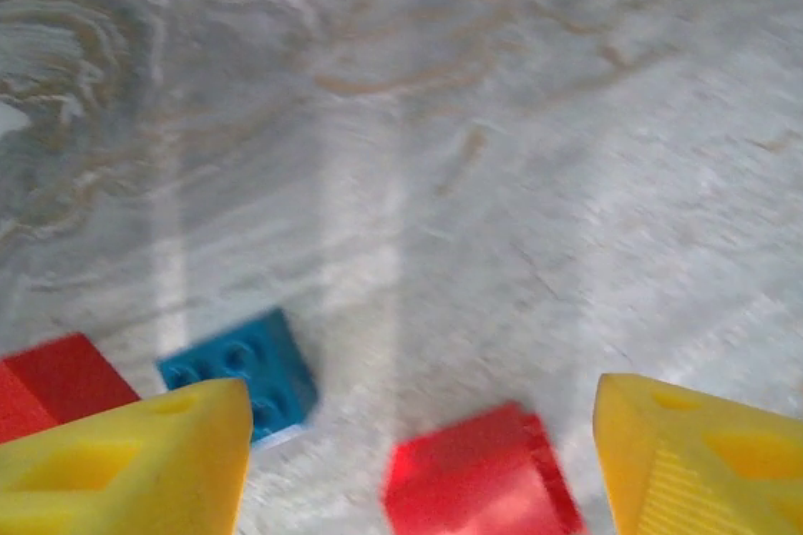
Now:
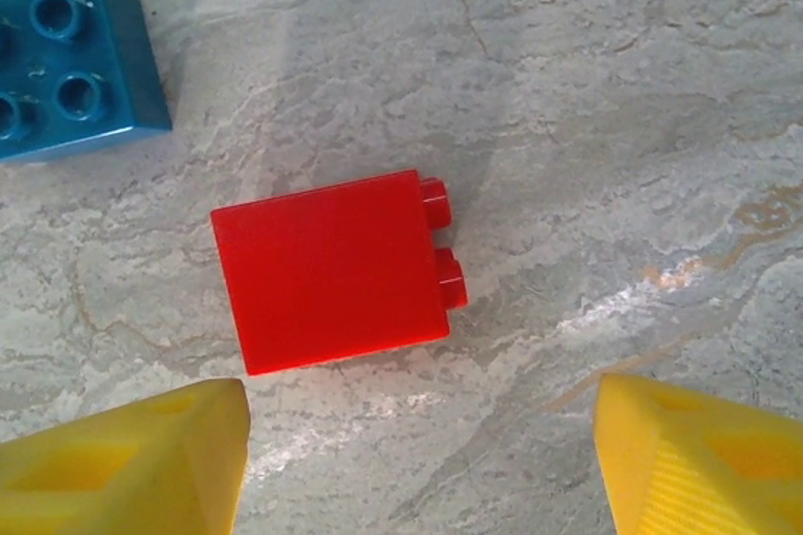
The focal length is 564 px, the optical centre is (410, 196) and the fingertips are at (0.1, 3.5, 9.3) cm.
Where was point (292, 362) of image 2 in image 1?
out of view
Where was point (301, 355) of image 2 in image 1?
out of view
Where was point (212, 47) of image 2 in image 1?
[340, 332]
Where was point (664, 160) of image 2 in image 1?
[721, 354]
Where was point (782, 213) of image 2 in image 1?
out of view
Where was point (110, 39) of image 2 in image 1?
[274, 359]
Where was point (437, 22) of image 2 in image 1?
[510, 280]
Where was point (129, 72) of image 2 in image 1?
[289, 376]
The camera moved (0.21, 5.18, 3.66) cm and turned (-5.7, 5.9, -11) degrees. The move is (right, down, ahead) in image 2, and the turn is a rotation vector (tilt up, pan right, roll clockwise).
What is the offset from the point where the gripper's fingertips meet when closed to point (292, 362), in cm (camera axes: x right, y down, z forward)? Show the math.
In image 1: out of view, so can't triangulate
Depth by eye ≈ 10.5 cm
Right of the camera = (x - centre x) × depth / focal length = (292 - 410) × 10.5 / 564 = -2.2 cm
Down from the camera = (y - centre y) × depth / focal length = (362 - 196) × 10.5 / 564 = 3.1 cm
From the fingertips = (right, down, depth) - fingertips = (-2.2, 3.1, 10.5) - (0.1, 3.5, 9.3) = (-2.3, -0.4, 1.2) cm
Would closing now pinch that exact spot? maybe
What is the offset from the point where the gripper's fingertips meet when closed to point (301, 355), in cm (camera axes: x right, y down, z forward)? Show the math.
In image 1: out of view, so can't triangulate
Depth by eye ≈ 10.5 cm
Right of the camera = (x - centre x) × depth / focal length = (301 - 410) × 10.5 / 564 = -2.0 cm
Down from the camera = (y - centre y) × depth / focal length = (355 - 196) × 10.5 / 564 = 3.0 cm
From the fingertips = (right, down, depth) - fingertips = (-2.0, 3.0, 10.5) - (0.1, 3.5, 9.3) = (-2.1, -0.5, 1.2) cm
Would closing now pinch that exact spot? maybe
